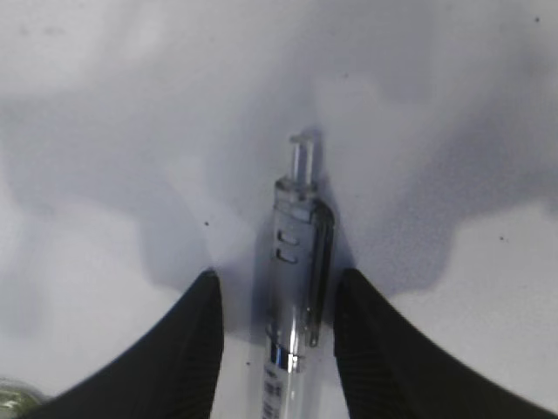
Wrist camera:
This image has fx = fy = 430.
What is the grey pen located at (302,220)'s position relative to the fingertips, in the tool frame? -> Right 0.006 m, then up 0.024 m, then back 0.007 m
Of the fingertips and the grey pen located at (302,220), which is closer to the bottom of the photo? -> The fingertips
